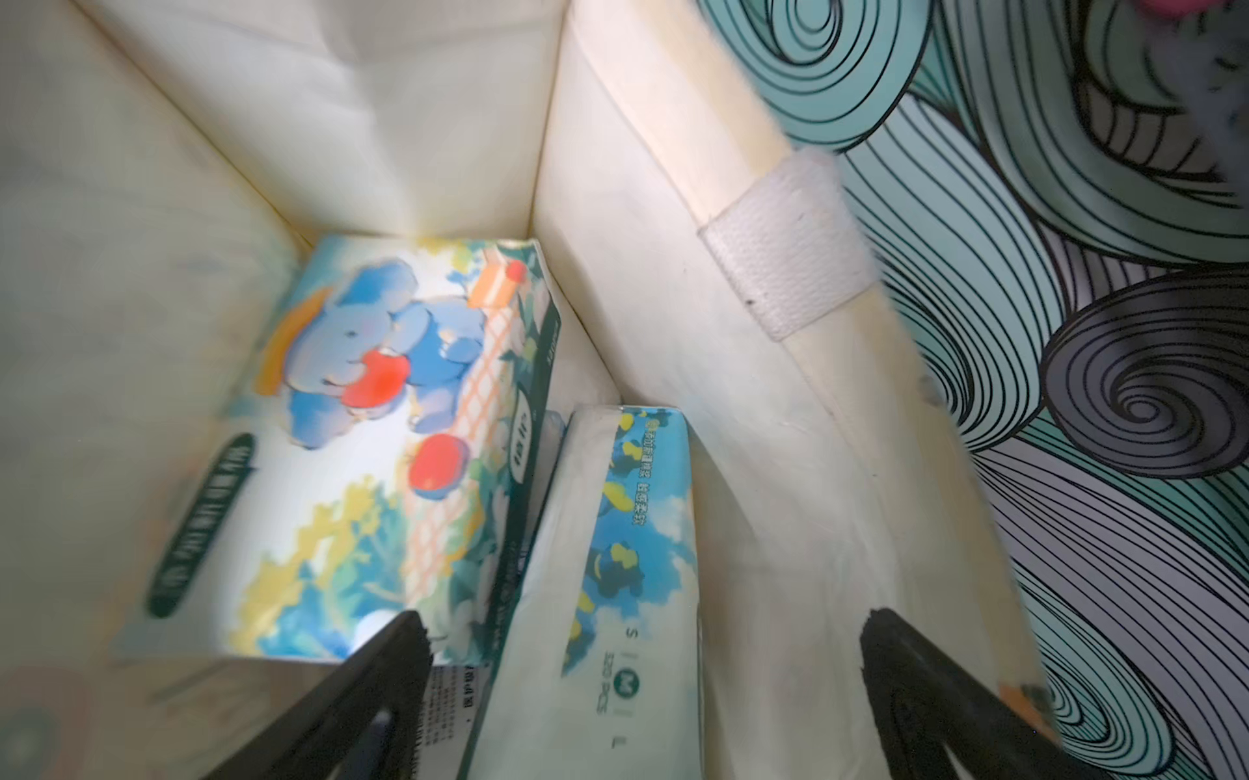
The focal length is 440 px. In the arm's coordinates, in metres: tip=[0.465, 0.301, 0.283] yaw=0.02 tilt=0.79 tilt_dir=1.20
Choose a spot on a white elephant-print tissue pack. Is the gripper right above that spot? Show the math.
White elephant-print tissue pack: pixel (630, 574)
Going straight down, the gripper lands at: (600, 606)
Offset right in the image ≈ 0.010 m
Offset up in the image ≈ 0.007 m
Image right, in the arm's axes = (cos(yaw), sin(yaw)) = (cos(0.02), sin(0.02)) = (1.000, 0.020)
Image up, in the arm's axes = (-sin(yaw), cos(yaw)) = (-0.020, 1.000)
Move = offset right · image right + offset up · image up = 0.010 · (1.000, 0.020) + 0.007 · (-0.020, 1.000) = (0.010, 0.007) m
New position = tip + move = (0.465, 0.301) + (0.010, 0.007) = (0.475, 0.308) m
Length of the move = √(0.010² + 0.007²) = 0.012 m
Lined up (within 0.02 m)? 0.012 < 0.02, so yes
